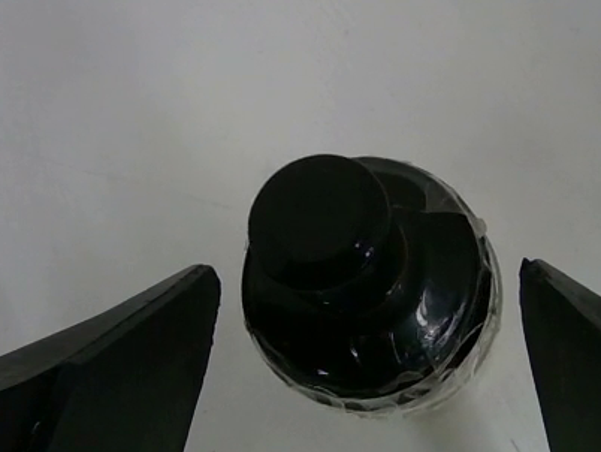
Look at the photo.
The lateral move that lines the hand up with the black cap is 0.2in to the left.
The black cap is at a depth of 3.8in.
The black-topped bottle sits 3.9in from the camera.
